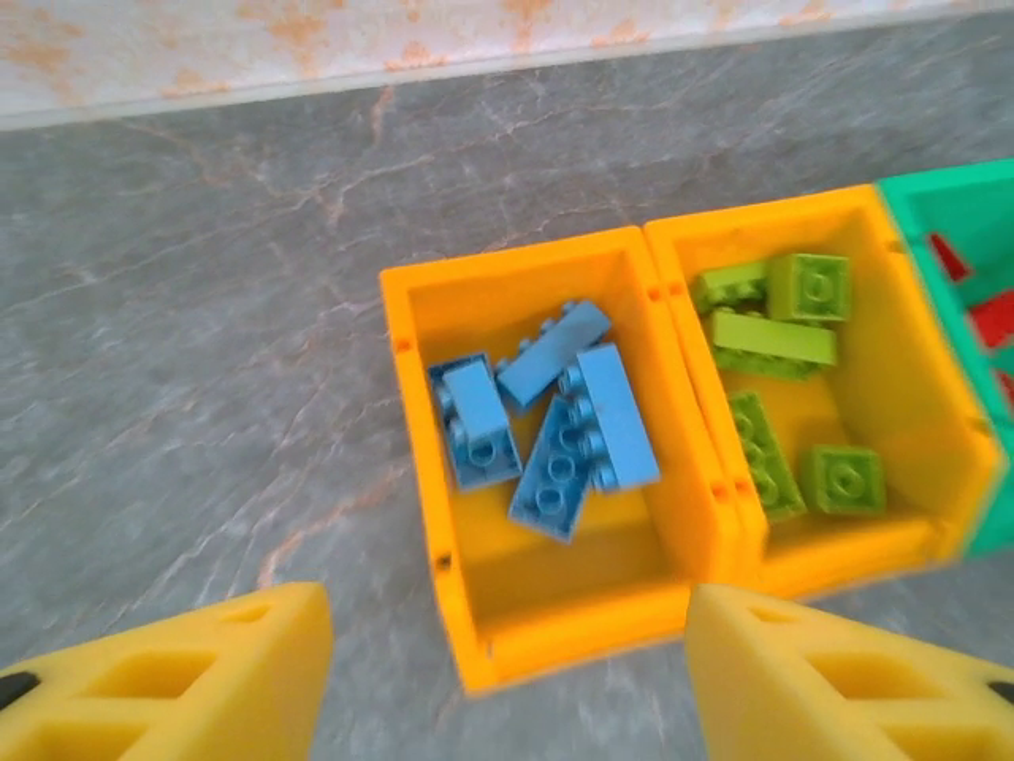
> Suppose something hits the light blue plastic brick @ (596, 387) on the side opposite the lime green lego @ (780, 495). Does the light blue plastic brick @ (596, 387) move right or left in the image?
right
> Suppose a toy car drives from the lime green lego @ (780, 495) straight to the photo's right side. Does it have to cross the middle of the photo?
no
